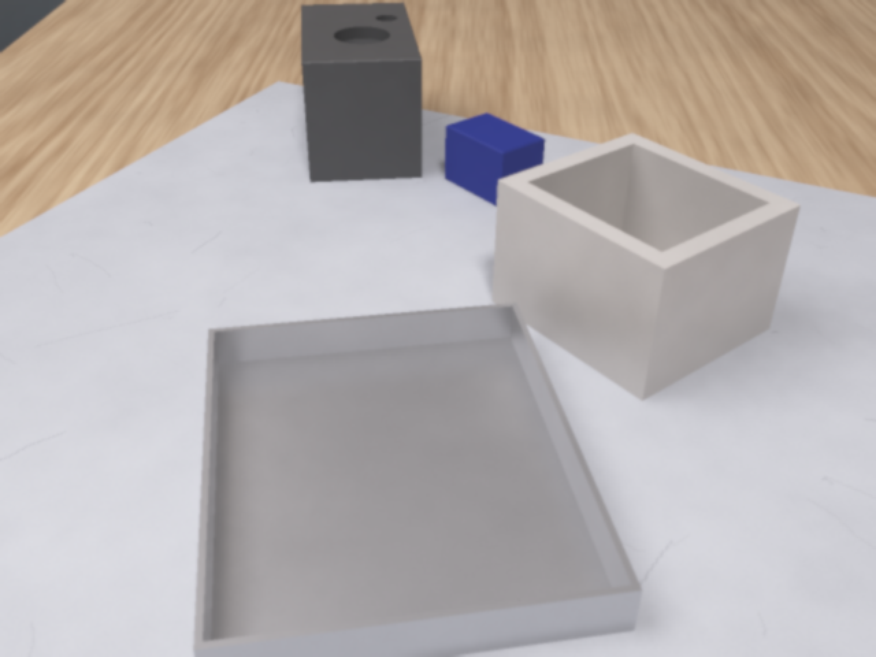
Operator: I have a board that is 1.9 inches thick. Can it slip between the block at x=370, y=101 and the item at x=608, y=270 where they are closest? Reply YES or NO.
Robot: YES
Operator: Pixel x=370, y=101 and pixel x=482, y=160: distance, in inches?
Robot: 2.3
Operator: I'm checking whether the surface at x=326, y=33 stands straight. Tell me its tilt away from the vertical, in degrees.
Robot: 89
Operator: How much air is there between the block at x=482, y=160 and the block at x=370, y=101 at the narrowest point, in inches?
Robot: 0.4
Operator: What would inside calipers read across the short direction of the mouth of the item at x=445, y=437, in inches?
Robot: 4.1
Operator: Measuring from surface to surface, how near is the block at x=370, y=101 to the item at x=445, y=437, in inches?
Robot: 5.5
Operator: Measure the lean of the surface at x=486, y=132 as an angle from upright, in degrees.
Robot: 90
